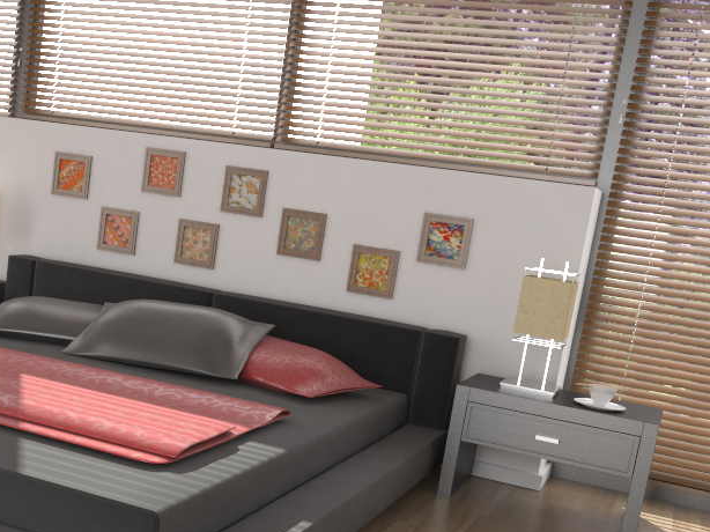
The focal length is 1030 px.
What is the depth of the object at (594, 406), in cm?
368.8
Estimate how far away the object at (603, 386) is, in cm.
366.1
